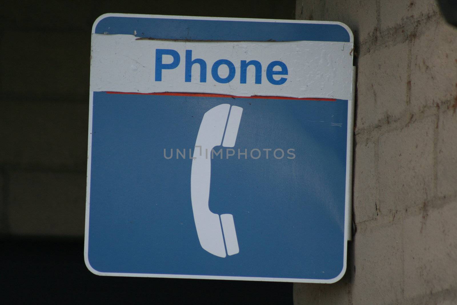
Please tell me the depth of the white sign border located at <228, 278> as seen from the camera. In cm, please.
That's 132.8 centimetres.
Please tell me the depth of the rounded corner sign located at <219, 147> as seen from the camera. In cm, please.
That's 134.6 centimetres.
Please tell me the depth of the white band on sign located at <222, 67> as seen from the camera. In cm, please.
That's 134.0 centimetres.
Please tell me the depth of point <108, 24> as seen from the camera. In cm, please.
That's 135.0 centimetres.
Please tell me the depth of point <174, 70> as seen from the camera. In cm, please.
That's 133.7 centimetres.
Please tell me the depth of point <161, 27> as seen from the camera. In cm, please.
That's 134.8 centimetres.
